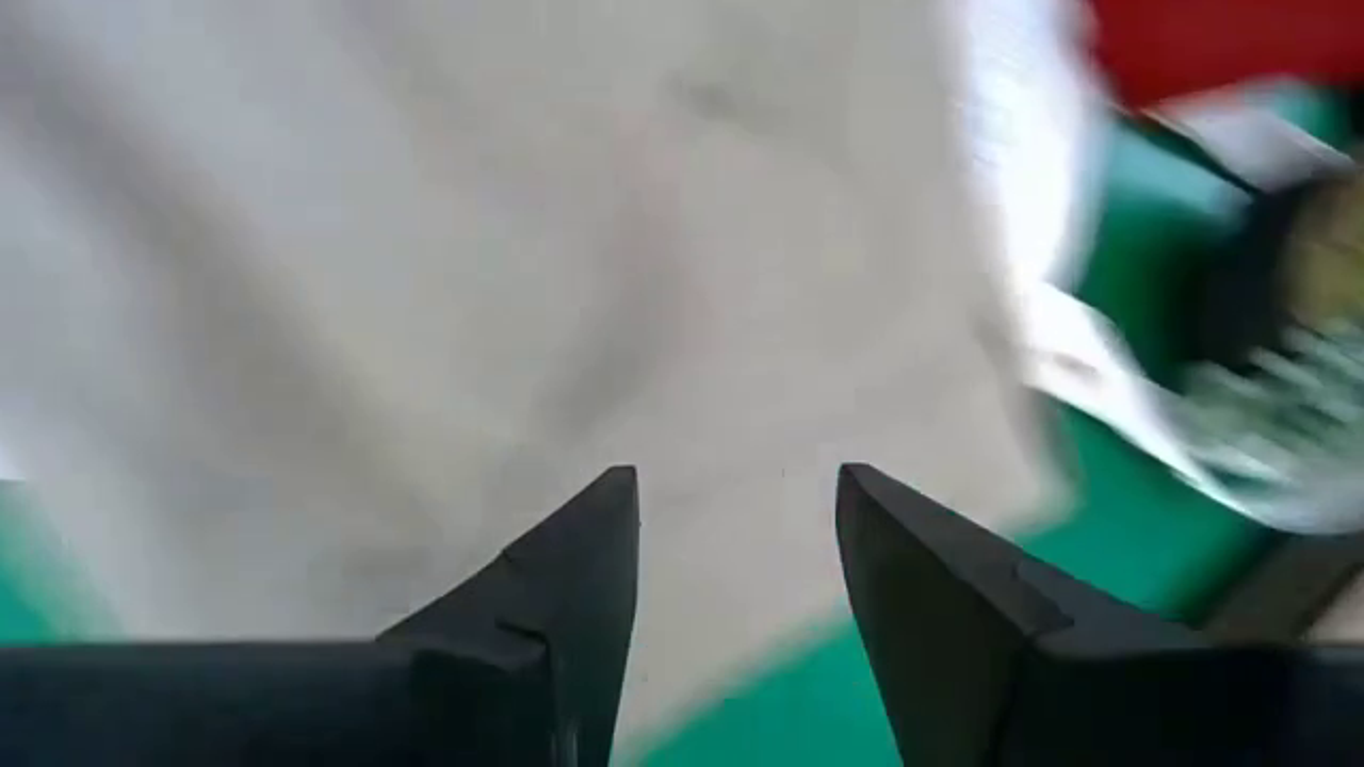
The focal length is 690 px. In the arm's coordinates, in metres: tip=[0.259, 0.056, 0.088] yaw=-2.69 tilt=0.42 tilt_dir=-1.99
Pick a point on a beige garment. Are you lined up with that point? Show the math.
Beige garment: at (452, 252)
Where the gripper would land: (612, 417)
Offset right in the picture ≈ -0.044 m
Offset up in the picture ≈ 0.047 m
Picture right, in the arm's axes = (cos(yaw), sin(yaw)) = (cos(-2.69), sin(-2.69)) = (-0.900, -0.436)
Picture up, in the arm's axes = (-sin(yaw), cos(yaw)) = (0.436, -0.900)
Move = offset right * picture right + offset up * picture up = -0.044 * (-0.900, -0.436) + 0.047 * (0.436, -0.900) = (0.060, -0.023) m
New position = tip + move = (0.259, 0.056) + (0.060, -0.023) = (0.319, 0.033) m
Length of the move = sqrt(0.060^2 + (-0.023)^2) = 0.064 m
Lined up (within 0.02 m)? 0.064 >= 0.02, so no
